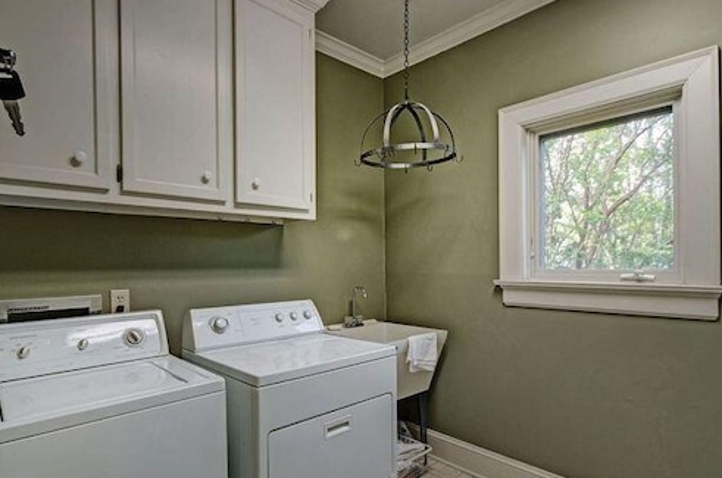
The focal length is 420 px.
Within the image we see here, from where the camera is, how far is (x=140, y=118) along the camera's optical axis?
1.60 metres

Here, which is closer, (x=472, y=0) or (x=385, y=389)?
(x=385, y=389)

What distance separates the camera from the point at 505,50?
2.48 m

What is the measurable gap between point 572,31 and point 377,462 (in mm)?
2244

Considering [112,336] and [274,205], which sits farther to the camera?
[274,205]

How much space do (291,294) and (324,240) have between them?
42 centimetres

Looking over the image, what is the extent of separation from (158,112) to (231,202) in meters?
0.46

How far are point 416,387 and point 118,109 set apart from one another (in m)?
2.04

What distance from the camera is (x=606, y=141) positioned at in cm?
222

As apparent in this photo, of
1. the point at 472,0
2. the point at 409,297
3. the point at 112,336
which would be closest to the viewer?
the point at 112,336

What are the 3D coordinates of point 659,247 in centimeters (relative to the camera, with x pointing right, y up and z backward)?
(132, -5, -200)

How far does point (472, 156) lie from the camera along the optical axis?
259cm

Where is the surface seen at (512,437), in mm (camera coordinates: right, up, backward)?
(828, -1103, -2346)

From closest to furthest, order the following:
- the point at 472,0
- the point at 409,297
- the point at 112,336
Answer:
the point at 112,336 < the point at 472,0 < the point at 409,297

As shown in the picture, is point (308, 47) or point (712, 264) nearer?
point (712, 264)

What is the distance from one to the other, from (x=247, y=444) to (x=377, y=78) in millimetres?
2561

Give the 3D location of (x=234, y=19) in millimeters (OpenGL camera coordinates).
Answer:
(-568, 966, -1888)

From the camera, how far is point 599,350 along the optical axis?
2.09 metres

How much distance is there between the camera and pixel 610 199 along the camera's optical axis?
7.17 feet

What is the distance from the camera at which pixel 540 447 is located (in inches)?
88.1

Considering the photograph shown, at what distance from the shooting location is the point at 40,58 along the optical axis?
53.9 inches

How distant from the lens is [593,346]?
83.0 inches

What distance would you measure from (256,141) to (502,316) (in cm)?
163
